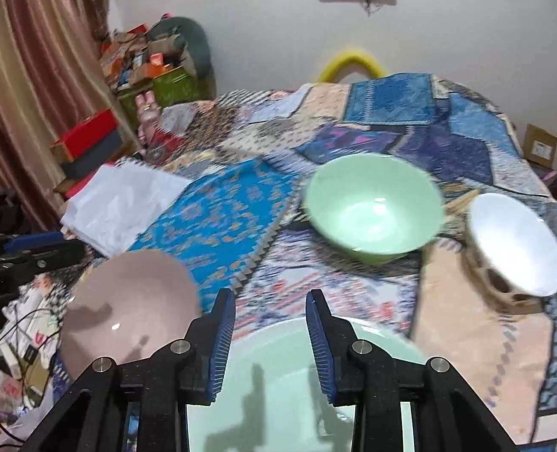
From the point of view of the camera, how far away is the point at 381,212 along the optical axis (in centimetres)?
29.6

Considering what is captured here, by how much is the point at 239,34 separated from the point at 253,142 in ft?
4.03

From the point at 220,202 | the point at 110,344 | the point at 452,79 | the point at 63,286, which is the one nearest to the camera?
the point at 110,344

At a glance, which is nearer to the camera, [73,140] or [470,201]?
[470,201]

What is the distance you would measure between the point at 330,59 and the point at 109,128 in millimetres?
1194

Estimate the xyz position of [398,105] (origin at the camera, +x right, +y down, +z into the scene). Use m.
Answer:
(0.318, -0.320, 0.596)

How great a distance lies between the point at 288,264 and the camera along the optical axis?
271 millimetres

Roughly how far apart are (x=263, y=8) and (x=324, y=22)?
36.2 centimetres

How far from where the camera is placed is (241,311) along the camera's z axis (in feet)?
0.78

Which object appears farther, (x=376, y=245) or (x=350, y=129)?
(x=350, y=129)

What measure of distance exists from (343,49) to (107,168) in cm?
130.4

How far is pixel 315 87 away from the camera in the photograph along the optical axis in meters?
0.78

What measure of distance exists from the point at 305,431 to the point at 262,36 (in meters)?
1.70

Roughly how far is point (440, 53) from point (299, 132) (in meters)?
1.17

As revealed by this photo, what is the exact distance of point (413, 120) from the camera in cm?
55.4

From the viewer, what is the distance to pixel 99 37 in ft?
4.04

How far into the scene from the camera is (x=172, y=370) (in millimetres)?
62

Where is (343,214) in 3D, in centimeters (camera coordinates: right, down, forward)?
(7.5, -1.4, 30.1)

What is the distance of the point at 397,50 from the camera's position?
1.08 meters

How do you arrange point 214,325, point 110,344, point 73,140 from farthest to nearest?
point 73,140
point 110,344
point 214,325

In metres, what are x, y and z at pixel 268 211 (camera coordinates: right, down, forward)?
(-0.012, -0.019, 0.344)

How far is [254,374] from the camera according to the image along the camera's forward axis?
0.17 m

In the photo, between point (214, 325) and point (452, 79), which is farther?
point (452, 79)
